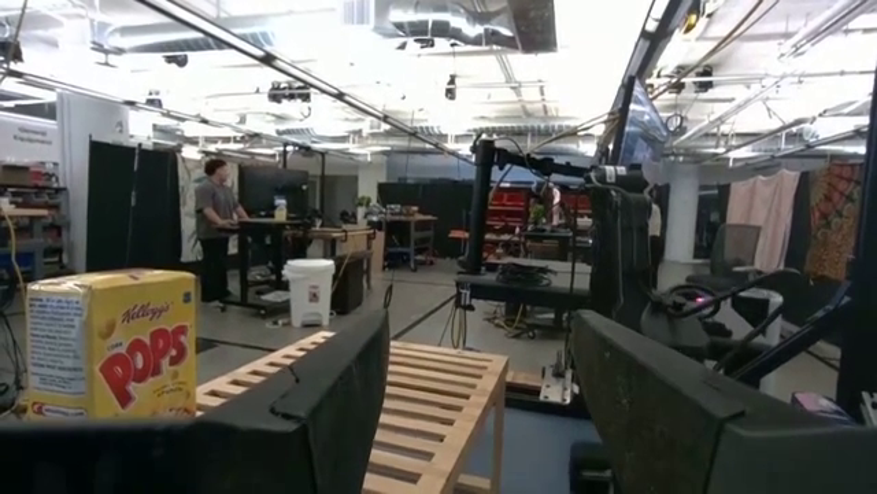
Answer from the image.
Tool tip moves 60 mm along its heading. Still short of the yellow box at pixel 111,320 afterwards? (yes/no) Yes
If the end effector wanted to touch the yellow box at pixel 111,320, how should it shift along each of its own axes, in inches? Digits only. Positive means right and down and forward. -7.3, 2.3, 4.3
